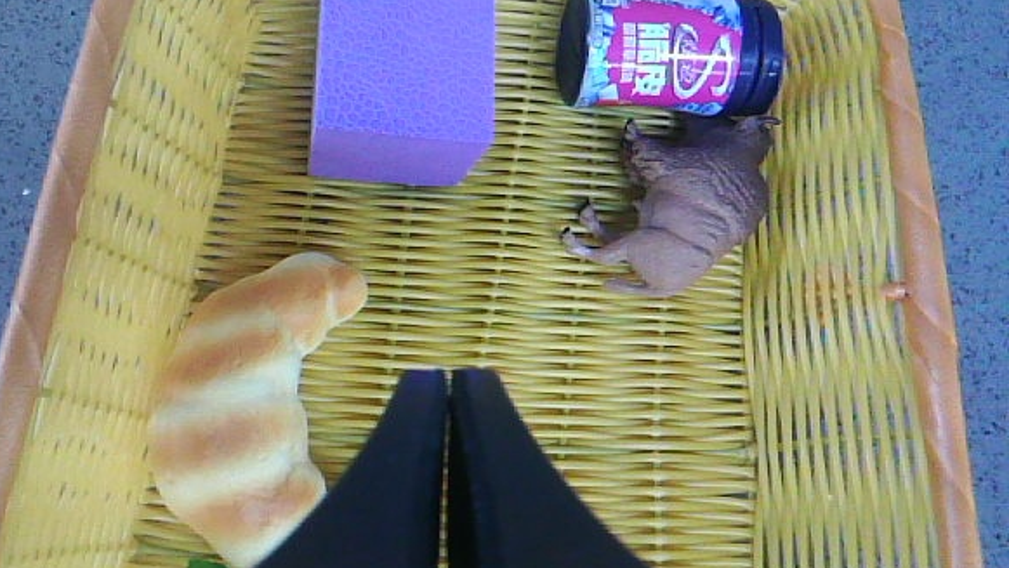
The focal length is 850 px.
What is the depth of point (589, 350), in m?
0.329
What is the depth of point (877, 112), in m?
0.319
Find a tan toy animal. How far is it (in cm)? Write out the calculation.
Pixel: (705, 200)
Edge pixels: (624, 290), (725, 120)
Size in the image = sqrt((725 - 624)**2 + (290 - 120)**2) = 198 px
Actual size ~ 7.9 cm
Depth = focal length * actual size / size in the image = 850 * 7.9 / 198 = 33.9 cm
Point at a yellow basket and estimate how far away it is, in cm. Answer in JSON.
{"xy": [756, 426], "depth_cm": 32.4}
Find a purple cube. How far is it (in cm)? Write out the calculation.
Pixel: (405, 79)
Edge pixels: (317, 70), (494, 83)
Size in the image = sqrt((494 - 317)**2 + (83 - 70)**2) = 177 px
Actual size ~ 6.0 cm
Depth = focal length * actual size / size in the image = 850 * 6.0 / 177 = 28.8 cm
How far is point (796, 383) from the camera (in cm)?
31.6
